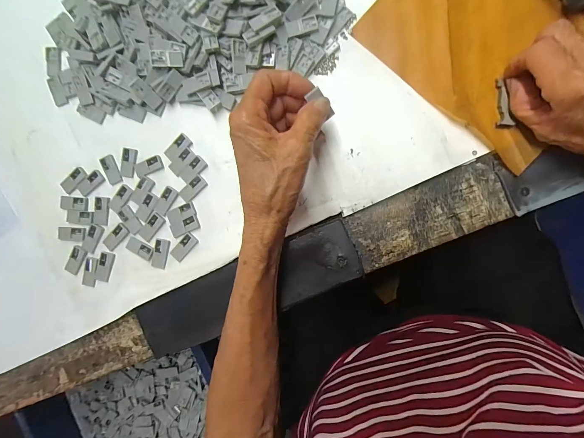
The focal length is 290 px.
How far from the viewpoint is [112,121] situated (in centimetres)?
29.2

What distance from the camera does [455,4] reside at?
0.850ft

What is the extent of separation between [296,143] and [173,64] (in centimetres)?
16.1

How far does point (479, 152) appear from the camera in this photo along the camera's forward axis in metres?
0.256

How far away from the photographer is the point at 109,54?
275 millimetres

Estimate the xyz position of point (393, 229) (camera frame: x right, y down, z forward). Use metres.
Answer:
(0.094, 0.010, 0.265)

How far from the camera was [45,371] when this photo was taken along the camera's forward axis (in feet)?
1.011

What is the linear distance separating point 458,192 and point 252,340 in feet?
0.719

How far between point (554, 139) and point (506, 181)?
44mm

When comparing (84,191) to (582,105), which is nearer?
(582,105)

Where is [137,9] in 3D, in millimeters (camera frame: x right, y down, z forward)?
(-144, -195, 270)

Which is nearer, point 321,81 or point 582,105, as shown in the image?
point 582,105

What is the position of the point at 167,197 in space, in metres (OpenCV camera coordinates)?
(-0.122, -0.021, 0.283)

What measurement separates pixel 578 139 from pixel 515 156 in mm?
41

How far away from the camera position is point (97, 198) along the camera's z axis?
29.1cm

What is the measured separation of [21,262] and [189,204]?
349 mm

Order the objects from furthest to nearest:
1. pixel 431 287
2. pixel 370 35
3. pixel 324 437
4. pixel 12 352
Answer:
1. pixel 12 352
2. pixel 431 287
3. pixel 370 35
4. pixel 324 437

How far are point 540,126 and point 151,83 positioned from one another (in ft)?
1.092

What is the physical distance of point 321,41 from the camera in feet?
0.871

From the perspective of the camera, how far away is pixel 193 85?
268mm

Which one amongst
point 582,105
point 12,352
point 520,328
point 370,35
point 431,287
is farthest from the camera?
point 12,352

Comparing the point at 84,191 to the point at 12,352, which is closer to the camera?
the point at 84,191

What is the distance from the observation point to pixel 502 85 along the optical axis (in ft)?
0.824
